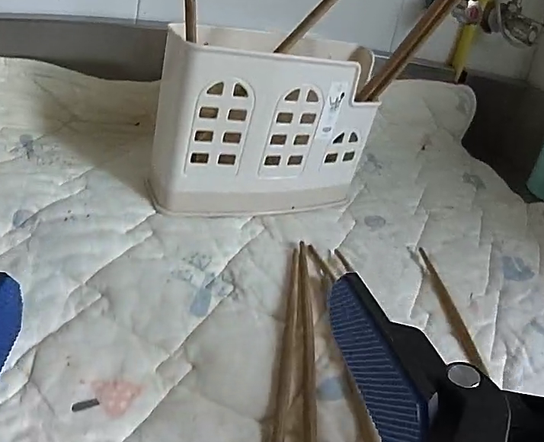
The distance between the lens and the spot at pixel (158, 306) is 29.2 centimetres.
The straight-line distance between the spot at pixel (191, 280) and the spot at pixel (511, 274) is 31.2 centimetres.
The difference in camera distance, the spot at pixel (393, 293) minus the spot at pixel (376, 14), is -17.9 centimetres.
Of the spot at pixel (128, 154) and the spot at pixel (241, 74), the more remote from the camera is the spot at pixel (128, 154).
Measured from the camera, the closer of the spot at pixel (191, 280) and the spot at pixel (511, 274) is the spot at pixel (191, 280).
